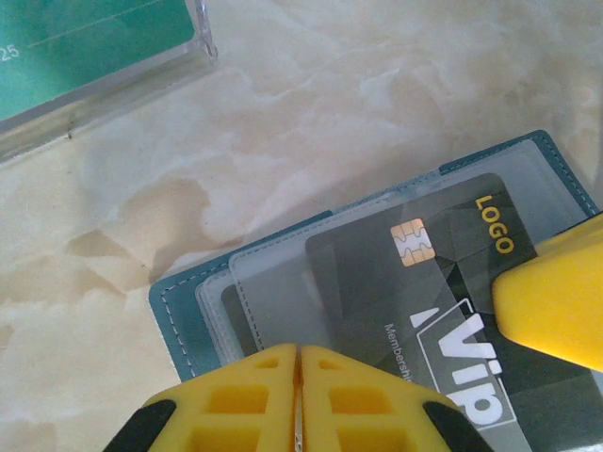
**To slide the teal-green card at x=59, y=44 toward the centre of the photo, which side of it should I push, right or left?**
left

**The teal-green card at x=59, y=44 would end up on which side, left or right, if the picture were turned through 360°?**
left

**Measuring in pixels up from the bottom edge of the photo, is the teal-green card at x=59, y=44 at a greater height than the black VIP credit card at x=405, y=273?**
yes

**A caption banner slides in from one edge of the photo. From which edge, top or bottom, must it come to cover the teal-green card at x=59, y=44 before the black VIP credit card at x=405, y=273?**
top

